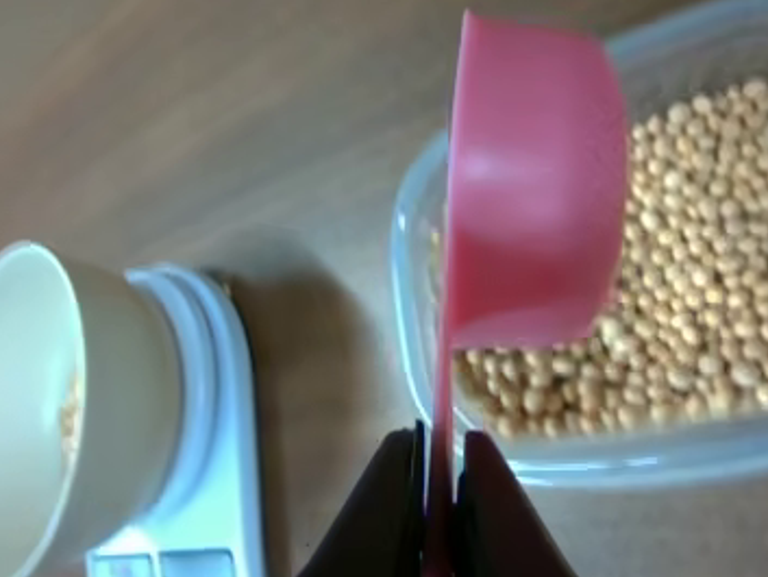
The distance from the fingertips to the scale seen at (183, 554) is 340 mm.
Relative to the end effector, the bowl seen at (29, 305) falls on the left.
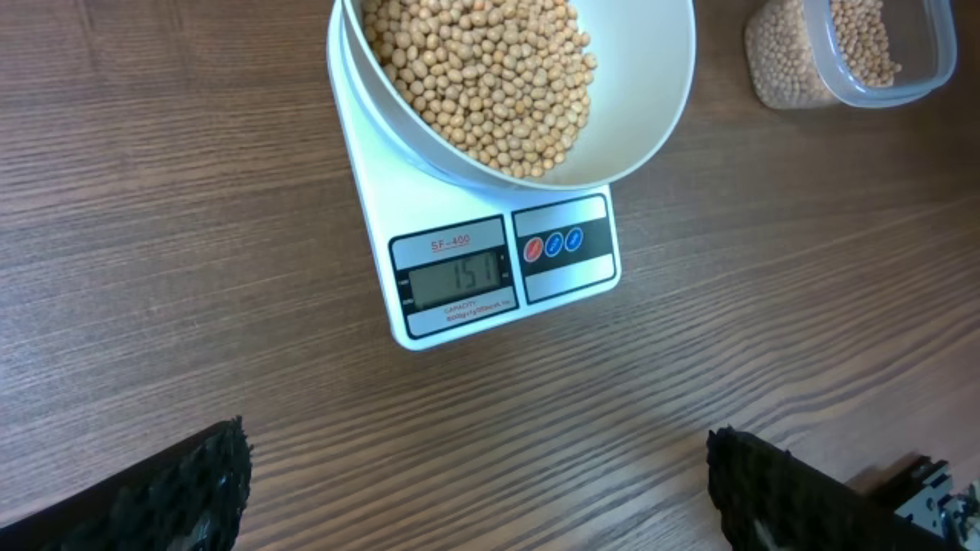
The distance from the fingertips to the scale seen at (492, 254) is 190 mm.
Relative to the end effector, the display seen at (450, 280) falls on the left.
